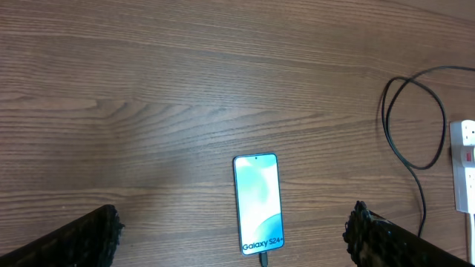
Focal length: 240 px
In the direction the fingers point, how far is the phone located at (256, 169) ahead of the jaws (centimetres)? Reply in plain English.

That'd be 25.9 cm.

